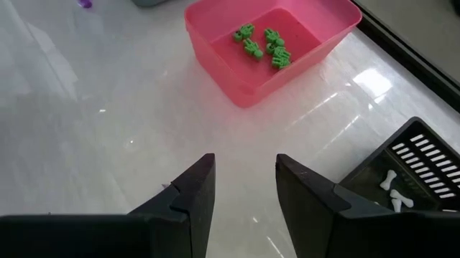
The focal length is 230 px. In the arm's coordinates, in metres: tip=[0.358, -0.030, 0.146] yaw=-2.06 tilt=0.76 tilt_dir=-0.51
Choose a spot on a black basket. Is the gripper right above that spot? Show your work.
Black basket: at (414, 153)
Where the gripper would land: (235, 199)
Offset right in the picture ≈ 0.201 m
Offset up in the picture ≈ 0.048 m
Picture right, in the arm's axes = (cos(yaw), sin(yaw)) = (cos(-2.06), sin(-2.06)) = (-0.470, -0.883)
Picture up, in the arm's axes = (-sin(yaw), cos(yaw)) = (0.883, -0.470)
Move = offset right * picture right + offset up * picture up = 0.201 * (-0.470, -0.883) + 0.048 * (0.883, -0.470) = (-0.052, -0.200) m
New position = tip + move = (0.358, -0.030) + (-0.052, -0.200) = (0.306, -0.230) m
Distance to move = sqrt((-0.052)^2 + (-0.200)^2) = 0.207 m
Lined up (within 0.02 m)? 0.207 >= 0.02, so no
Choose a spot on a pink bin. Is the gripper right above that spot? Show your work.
Pink bin: at (313, 22)
Where the gripper would land: (235, 199)
Offset right in the picture ≈ 0.115 m
Offset up in the picture ≈ 0.244 m
Picture right, in the arm's axes = (cos(yaw), sin(yaw)) = (cos(-2.06), sin(-2.06)) = (-0.470, -0.883)
Picture up, in the arm's axes = (-sin(yaw), cos(yaw)) = (0.883, -0.470)
Move = offset right * picture right + offset up * picture up = 0.115 * (-0.470, -0.883) + 0.244 * (0.883, -0.470) = (0.161, -0.216) m
New position = tip + move = (0.358, -0.030) + (0.161, -0.216) = (0.519, -0.246) m
Distance to move = sqrt(0.161^2 + (-0.216)^2) = 0.269 m
Lined up (within 0.02 m)? 0.269 >= 0.02, so no
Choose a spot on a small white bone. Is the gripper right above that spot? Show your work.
Small white bone: at (392, 175)
Where the gripper would land: (235, 199)
Offset right in the picture ≈ 0.181 m
Offset up in the picture ≈ 0.027 m
Picture right, in the arm's axes = (cos(yaw), sin(yaw)) = (cos(-2.06), sin(-2.06)) = (-0.470, -0.883)
Picture up, in the arm's axes = (-sin(yaw), cos(yaw)) = (0.883, -0.470)
Move = offset right * picture right + offset up * picture up = 0.181 * (-0.470, -0.883) + 0.027 * (0.883, -0.470) = (-0.061, -0.173) m
New position = tip + move = (0.358, -0.030) + (-0.061, -0.173) = (0.297, -0.203) m
Distance to move = sqrt((-0.061)^2 + (-0.173)^2) = 0.183 m
Lined up (within 0.02 m)? 0.183 >= 0.02, so no
